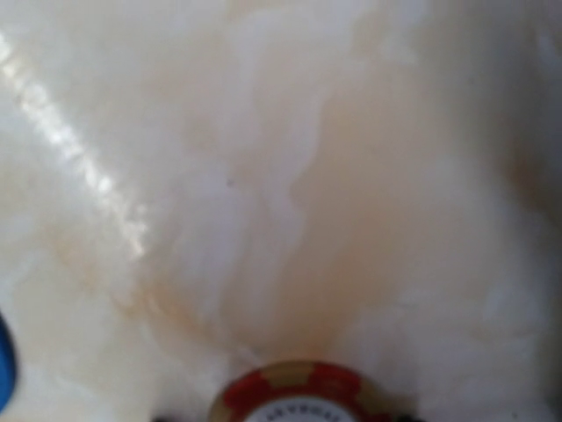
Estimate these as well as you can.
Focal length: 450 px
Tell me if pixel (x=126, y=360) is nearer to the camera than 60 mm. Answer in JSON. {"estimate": false}
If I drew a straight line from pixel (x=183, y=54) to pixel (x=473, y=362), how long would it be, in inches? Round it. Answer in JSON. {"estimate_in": 3}
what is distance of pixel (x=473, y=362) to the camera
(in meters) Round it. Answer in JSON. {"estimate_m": 0.09}
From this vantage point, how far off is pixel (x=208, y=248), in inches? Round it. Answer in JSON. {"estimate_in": 3}
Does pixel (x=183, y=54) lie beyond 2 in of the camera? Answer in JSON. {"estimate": true}
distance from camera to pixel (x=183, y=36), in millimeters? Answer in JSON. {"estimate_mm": 68}
